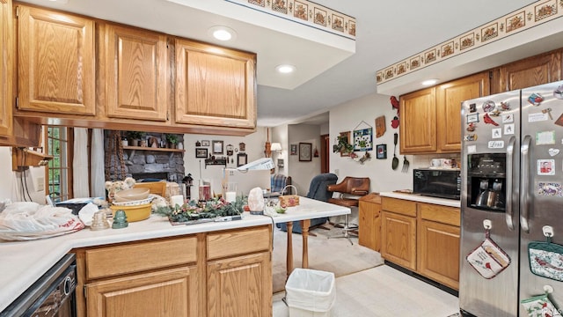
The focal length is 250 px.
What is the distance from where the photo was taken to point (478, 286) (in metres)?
1.95

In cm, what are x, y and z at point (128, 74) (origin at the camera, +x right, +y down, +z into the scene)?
(-99, -54, 162)

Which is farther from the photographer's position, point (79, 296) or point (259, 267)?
point (259, 267)

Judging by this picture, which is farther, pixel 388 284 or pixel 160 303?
pixel 388 284

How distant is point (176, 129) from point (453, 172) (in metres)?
2.53

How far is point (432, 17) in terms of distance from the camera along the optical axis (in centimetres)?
193

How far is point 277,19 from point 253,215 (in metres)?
1.35

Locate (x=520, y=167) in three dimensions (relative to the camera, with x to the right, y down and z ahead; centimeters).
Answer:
(162, 6, 170)

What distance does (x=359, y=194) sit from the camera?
428 cm

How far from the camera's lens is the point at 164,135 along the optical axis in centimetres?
579

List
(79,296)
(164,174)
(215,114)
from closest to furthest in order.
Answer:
1. (79,296)
2. (215,114)
3. (164,174)

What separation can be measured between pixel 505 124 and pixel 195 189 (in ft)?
19.1

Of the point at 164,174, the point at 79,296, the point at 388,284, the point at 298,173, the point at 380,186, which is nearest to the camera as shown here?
the point at 79,296

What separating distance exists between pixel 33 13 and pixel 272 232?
1.92m

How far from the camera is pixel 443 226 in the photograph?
2375 mm

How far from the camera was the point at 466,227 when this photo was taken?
2029 mm

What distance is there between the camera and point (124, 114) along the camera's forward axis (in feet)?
5.29

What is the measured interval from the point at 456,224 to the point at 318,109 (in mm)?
3630

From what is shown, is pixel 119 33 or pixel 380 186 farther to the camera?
pixel 380 186

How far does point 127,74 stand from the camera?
5.32 feet

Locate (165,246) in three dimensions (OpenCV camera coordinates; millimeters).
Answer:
(-664, 502, 1440)

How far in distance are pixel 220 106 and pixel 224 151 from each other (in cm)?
539

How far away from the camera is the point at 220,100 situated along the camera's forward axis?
189cm
